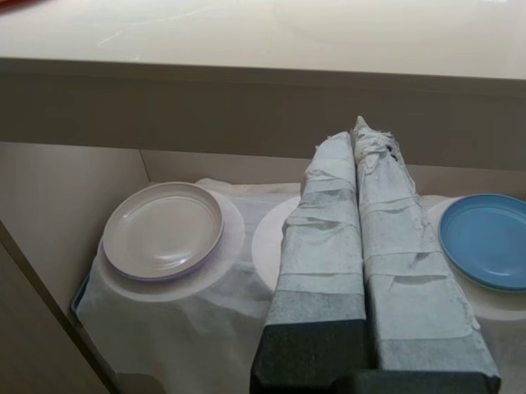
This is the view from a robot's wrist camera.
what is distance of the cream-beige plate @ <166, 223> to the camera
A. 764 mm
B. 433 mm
A. 764 mm

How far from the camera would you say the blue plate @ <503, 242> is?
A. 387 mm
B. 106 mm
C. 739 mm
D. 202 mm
C. 739 mm

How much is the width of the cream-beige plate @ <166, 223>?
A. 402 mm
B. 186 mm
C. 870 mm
B. 186 mm

